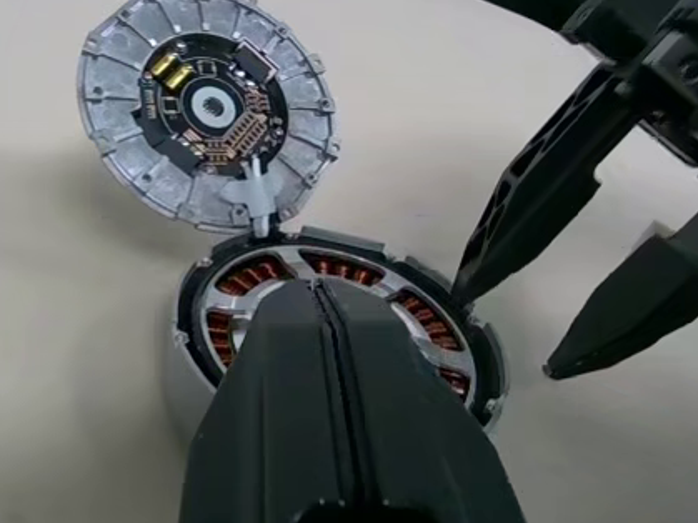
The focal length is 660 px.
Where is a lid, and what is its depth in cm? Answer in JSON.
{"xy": [209, 109], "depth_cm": 20.4}
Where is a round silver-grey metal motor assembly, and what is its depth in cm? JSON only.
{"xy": [227, 285], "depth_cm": 17.0}
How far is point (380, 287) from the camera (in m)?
0.177
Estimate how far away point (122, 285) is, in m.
0.200
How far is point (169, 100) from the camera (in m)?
0.201
